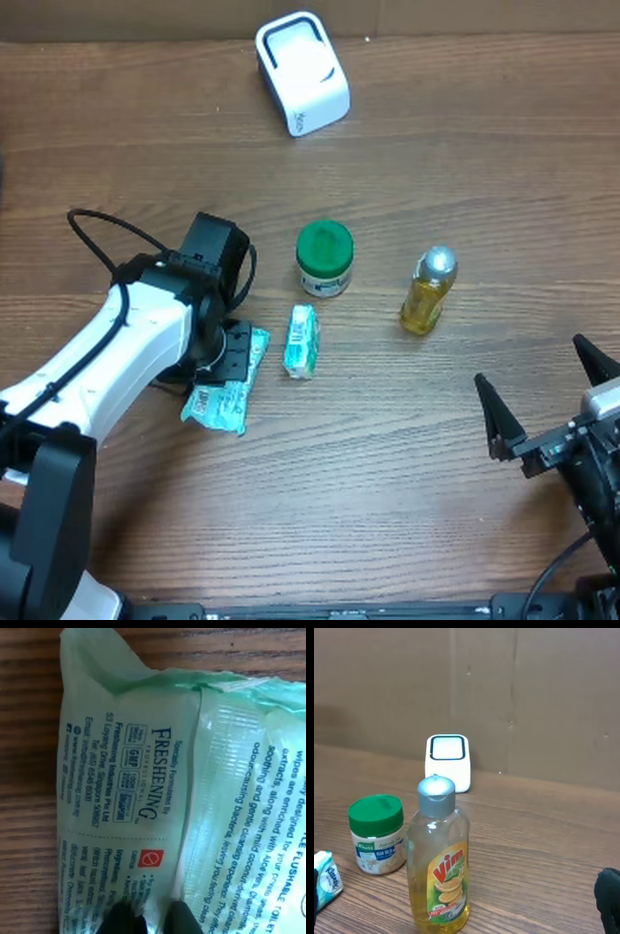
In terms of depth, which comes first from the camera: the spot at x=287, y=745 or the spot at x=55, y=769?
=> the spot at x=287, y=745
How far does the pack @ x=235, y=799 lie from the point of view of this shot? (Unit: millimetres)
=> about 81 mm
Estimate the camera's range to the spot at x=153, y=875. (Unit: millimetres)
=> about 87 mm
